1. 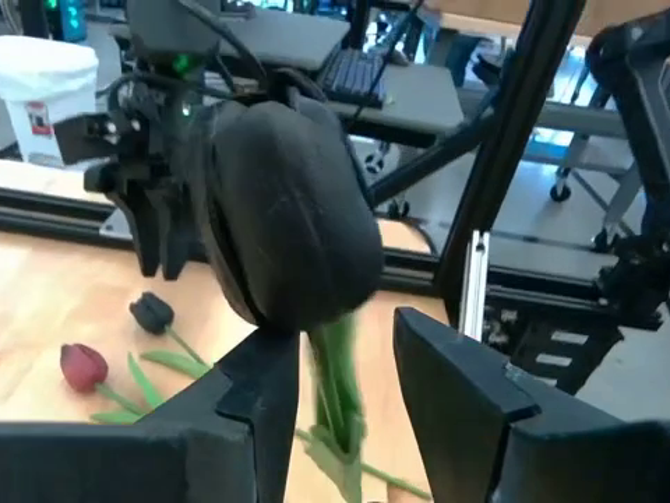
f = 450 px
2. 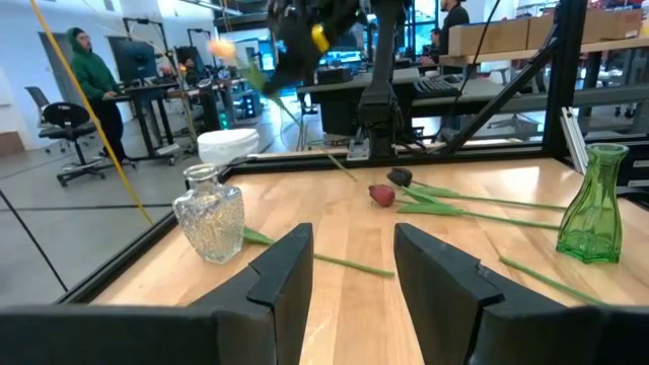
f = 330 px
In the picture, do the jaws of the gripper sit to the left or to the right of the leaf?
left
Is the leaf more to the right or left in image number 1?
left
